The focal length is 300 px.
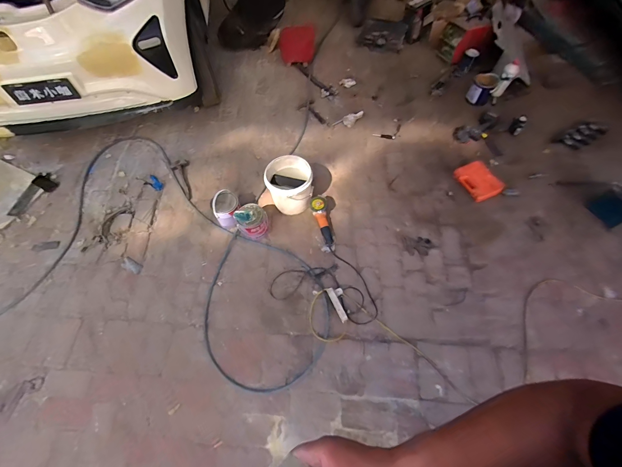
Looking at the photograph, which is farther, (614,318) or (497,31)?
(497,31)

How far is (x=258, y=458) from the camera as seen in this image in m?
1.210

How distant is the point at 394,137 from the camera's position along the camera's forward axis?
2042mm

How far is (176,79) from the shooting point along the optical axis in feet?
5.466

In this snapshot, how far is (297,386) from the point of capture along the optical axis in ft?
4.360

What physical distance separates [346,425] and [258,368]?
0.450 metres

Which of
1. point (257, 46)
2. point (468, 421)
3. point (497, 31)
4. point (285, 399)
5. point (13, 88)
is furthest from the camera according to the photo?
point (257, 46)

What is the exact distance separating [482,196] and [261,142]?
1409 mm

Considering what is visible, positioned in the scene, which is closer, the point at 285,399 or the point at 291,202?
the point at 285,399

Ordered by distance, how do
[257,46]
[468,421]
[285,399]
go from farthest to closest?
[257,46] → [285,399] → [468,421]

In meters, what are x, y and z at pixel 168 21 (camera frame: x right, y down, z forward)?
(-0.741, -1.101, 1.537)

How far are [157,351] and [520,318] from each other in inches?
68.78

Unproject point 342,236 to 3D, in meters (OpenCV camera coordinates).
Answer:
(0.185, 0.020, 1.720)

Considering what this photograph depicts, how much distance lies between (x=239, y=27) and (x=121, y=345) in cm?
235.3

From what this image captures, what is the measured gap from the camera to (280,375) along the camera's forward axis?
1.342 m

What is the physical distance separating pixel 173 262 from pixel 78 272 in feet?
1.689

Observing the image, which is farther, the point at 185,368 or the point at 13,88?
the point at 13,88

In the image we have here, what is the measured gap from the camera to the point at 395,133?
2059mm

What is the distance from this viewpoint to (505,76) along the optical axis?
6.674 feet

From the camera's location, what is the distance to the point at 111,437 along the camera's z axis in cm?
127.2

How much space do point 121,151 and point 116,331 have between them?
3.969ft

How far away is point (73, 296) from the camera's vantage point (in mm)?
1550

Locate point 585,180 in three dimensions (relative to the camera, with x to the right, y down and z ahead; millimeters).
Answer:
(1481, -288, 1599)
